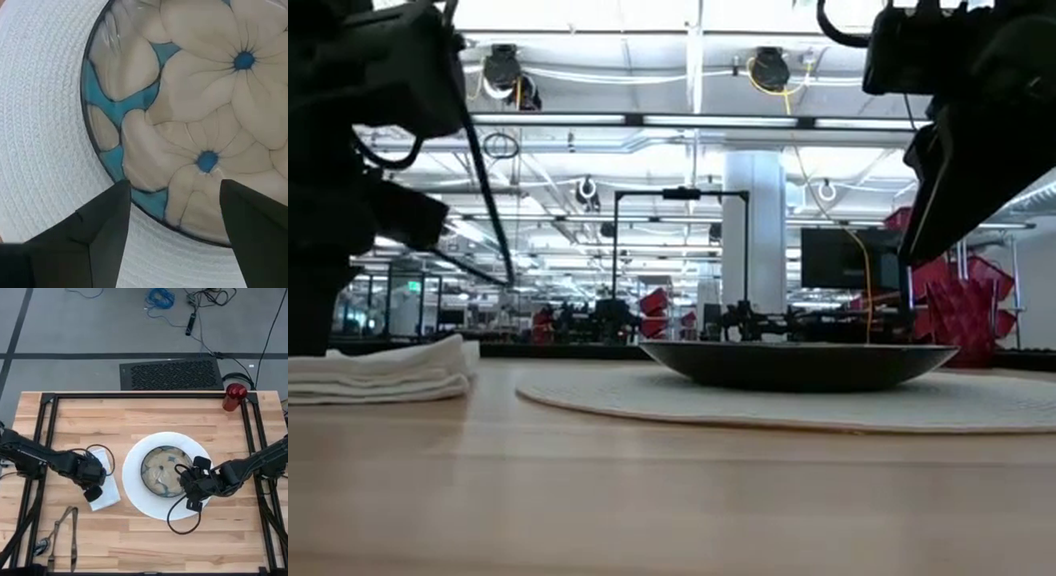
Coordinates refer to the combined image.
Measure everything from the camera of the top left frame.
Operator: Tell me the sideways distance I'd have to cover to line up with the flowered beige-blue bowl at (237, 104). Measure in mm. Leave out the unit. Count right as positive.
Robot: 53
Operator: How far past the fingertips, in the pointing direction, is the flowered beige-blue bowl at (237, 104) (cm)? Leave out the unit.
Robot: 9.4
